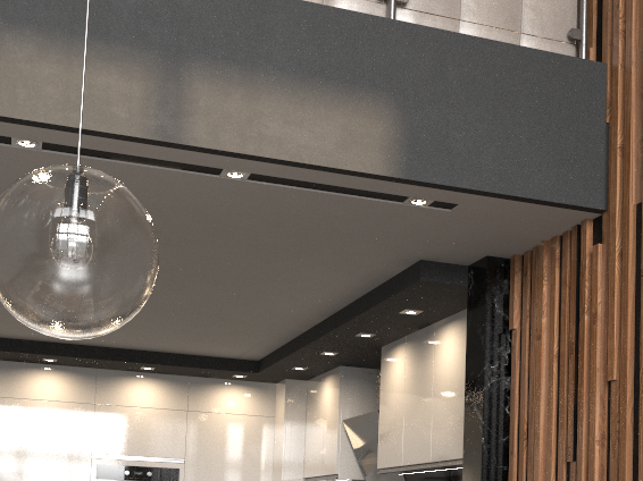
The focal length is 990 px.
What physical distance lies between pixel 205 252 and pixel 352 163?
136 cm

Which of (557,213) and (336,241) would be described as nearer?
(557,213)

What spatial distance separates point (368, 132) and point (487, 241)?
979 millimetres

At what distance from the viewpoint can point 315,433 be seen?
7.69 meters

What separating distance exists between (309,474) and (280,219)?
12.8 feet

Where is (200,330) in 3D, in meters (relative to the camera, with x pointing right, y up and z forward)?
(-0.82, -0.61, 6.76)

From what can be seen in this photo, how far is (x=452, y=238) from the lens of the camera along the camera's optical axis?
447 centimetres

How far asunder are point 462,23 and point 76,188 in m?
3.06

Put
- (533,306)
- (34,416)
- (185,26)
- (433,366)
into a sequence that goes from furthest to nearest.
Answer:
1. (34,416)
2. (433,366)
3. (533,306)
4. (185,26)

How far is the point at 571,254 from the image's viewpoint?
4200mm

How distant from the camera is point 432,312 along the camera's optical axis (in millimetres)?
5457

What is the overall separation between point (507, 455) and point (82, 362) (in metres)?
4.17

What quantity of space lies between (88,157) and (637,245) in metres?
2.05

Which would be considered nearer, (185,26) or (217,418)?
(185,26)

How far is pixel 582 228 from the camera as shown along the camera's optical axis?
13.6 feet

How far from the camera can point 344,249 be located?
4702 mm

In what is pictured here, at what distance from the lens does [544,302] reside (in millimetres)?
4354

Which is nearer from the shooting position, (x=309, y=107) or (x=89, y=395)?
(x=309, y=107)

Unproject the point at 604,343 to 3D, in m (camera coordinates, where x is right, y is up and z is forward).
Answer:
(1.11, -0.40, 3.87)

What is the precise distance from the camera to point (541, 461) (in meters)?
4.16

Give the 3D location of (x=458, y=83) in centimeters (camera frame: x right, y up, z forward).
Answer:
(52, 58, 395)

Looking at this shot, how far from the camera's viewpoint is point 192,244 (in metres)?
4.74

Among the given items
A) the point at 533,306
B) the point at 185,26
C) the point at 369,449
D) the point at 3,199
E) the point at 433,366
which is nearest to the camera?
the point at 3,199
